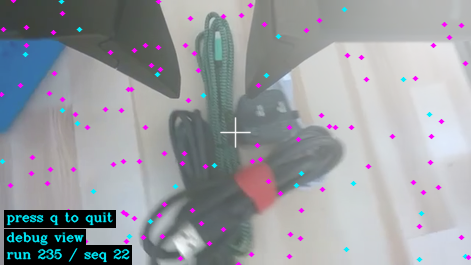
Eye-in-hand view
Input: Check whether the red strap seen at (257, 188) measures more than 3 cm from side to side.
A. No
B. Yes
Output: A
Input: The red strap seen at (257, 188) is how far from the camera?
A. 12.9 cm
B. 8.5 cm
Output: A
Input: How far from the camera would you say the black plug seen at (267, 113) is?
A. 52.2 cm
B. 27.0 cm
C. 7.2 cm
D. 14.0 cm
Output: D
